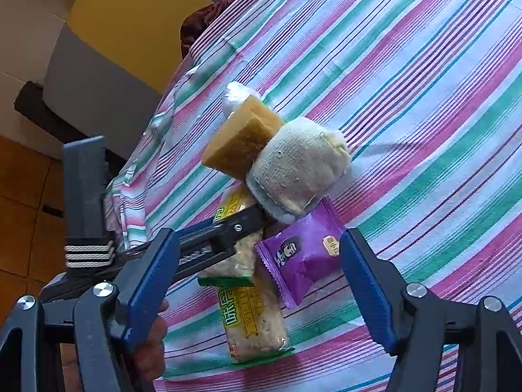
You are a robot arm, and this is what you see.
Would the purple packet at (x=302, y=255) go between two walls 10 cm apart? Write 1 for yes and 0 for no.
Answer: 1
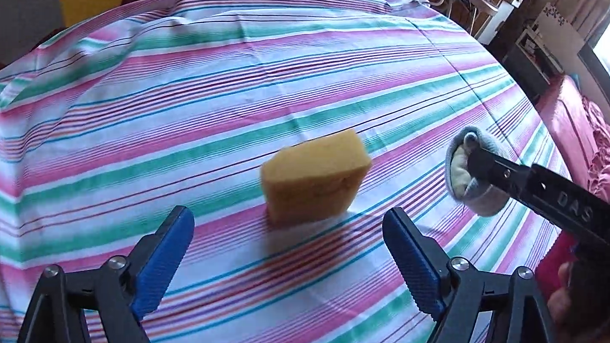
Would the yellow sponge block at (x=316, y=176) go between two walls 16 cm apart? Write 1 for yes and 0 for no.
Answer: 1
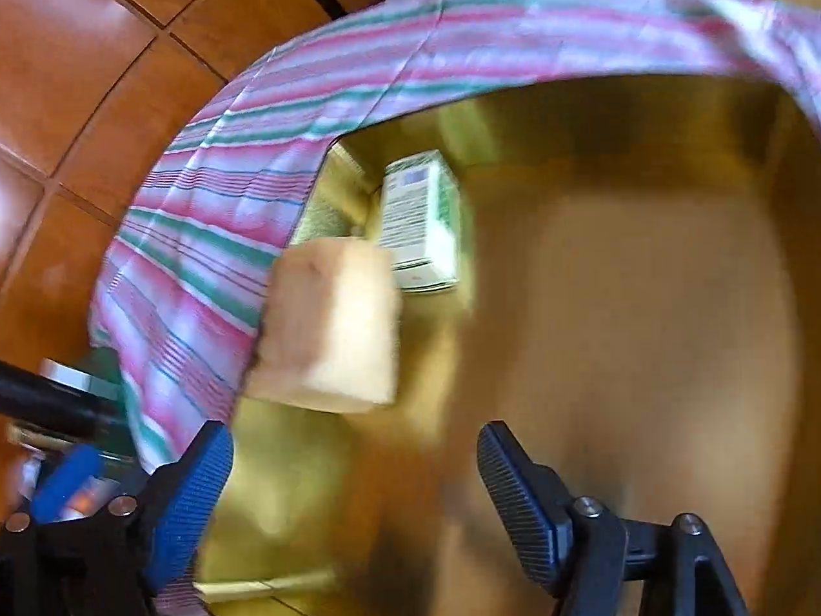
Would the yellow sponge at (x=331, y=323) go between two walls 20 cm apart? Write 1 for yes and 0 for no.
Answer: 1
